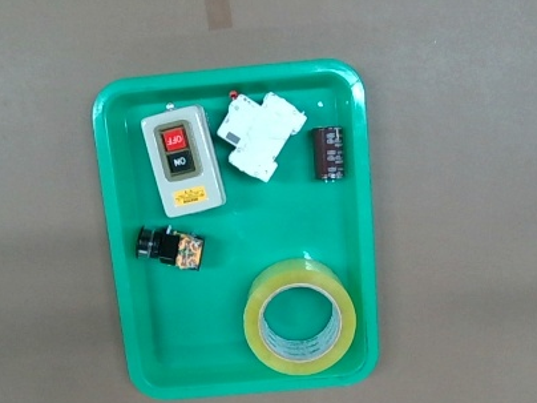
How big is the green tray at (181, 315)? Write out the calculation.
True size ≈ 33.2 cm
Opposite edges: (225, 68), (254, 391)
Size in the image = √((254 - 225)² + (391 - 68)²) = 324 px
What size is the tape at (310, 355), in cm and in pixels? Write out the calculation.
True size ≈ 11.7 cm
Opposite edges: (299, 258), (299, 374)
Size in the image = 374 - 258 = 116 px
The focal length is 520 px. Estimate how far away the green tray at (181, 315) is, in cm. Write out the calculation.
Depth = focal length · true size / size in the image = 520 · 33.2 / 324 = 53.3 cm
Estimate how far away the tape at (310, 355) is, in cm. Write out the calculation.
Depth = focal length · true size / size in the image = 520 · 11.7 / 116 = 52.4 cm
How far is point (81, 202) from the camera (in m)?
0.54
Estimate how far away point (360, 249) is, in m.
0.52
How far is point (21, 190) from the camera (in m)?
0.54
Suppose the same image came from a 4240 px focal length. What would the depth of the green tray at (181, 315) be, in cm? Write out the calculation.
Depth = focal length · true size / size in the image = 4240 · 33.2 / 324 = 434.5 cm
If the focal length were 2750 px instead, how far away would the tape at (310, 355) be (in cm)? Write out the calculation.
Depth = focal length · true size / size in the image = 2750 · 11.7 / 116 = 277.4 cm
